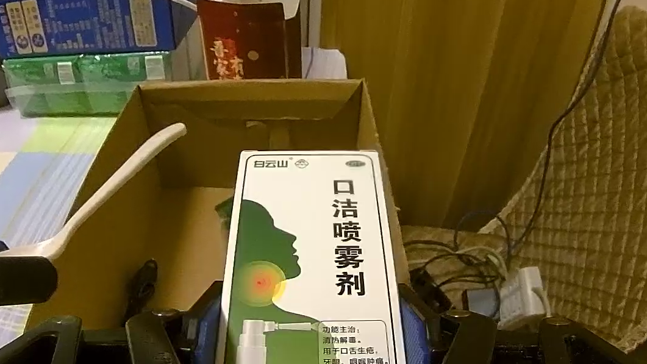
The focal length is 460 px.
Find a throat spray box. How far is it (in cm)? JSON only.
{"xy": [312, 324], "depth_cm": 11.9}
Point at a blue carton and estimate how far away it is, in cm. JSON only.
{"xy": [109, 19], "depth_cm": 48.9}
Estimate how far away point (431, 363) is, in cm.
9.6
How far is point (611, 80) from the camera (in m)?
0.572
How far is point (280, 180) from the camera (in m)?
0.154
